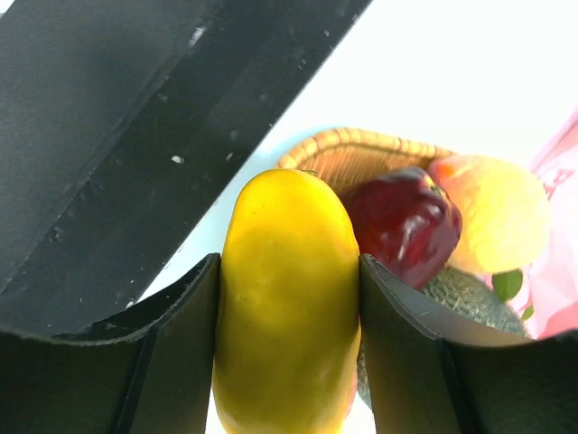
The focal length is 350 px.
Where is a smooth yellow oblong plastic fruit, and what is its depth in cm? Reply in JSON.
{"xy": [287, 332], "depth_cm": 11.3}
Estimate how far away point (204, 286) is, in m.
0.111
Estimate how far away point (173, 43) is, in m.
0.167
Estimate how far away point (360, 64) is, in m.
0.218
